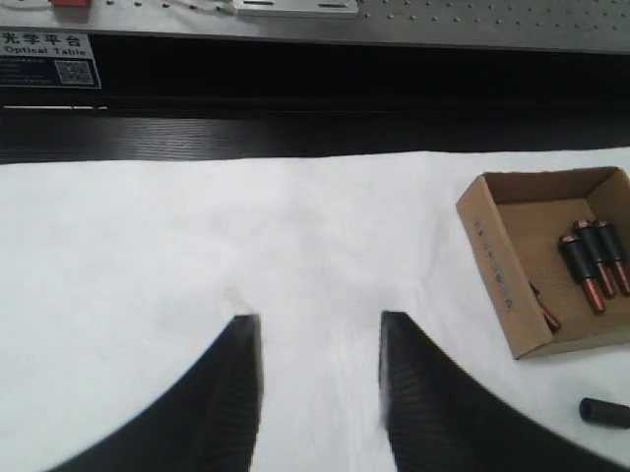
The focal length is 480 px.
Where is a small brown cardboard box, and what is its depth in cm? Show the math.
Position in the image: (515, 215)
Endpoints: (542, 172), (551, 353)
Size in pixels = √((551 − 542)² + (353 − 172)²) = 181 px
Physical size ≈ 16.3 cm
Distance from the camera = focal length × physical size / size in pixels = 480 × 16.3 / 181 = 43.2 cm
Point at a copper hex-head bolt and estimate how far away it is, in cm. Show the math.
Position in the image: (572, 248)
Endpoints: (566, 235), (603, 312)
Size in pixels = √((603 − 566)² + (312 − 235)²) = 85 px
Physical size ≈ 7.3 cm
Distance from the camera = focal length × physical size / size in pixels = 480 × 7.3 / 85 = 41.2 cm
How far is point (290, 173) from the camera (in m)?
0.456
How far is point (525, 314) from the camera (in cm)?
37.6
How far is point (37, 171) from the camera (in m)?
0.417
